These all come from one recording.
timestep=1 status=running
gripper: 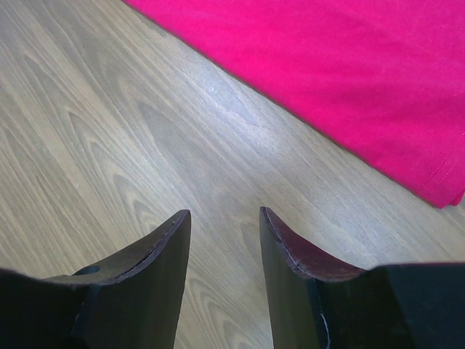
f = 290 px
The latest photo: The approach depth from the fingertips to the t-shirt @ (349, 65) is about 139 mm.
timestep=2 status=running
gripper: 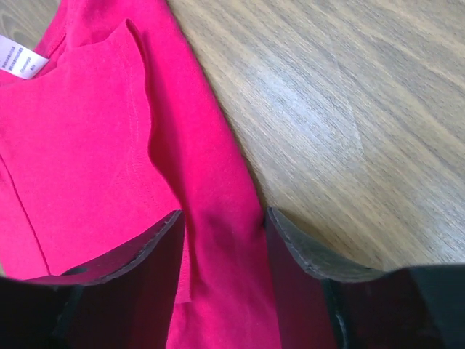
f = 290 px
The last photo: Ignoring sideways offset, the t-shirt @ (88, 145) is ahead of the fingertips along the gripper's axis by 63 mm.
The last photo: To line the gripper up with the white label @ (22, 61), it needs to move 152 mm to the left.
